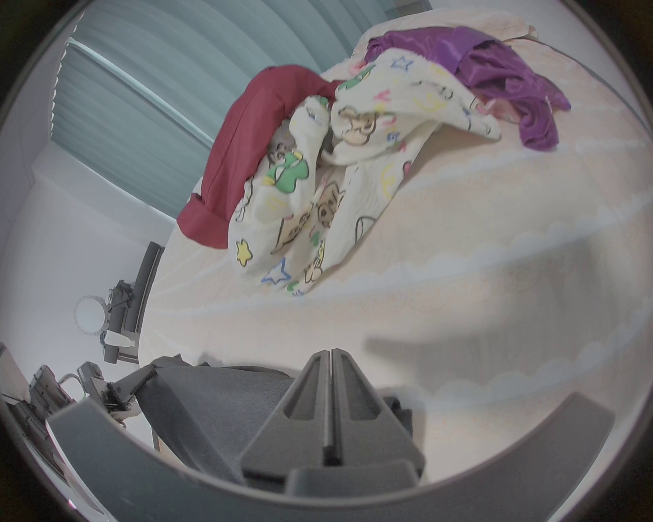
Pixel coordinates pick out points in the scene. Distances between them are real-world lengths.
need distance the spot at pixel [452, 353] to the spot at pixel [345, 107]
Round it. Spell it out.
eighteen centimetres
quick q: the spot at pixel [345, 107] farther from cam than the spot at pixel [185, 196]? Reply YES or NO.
NO
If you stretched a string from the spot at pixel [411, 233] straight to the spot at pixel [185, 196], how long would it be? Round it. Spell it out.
two hundred forty-eight centimetres
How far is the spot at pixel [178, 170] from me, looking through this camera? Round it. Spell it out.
one hundred thirty-six centimetres
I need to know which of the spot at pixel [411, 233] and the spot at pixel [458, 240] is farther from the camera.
the spot at pixel [411, 233]
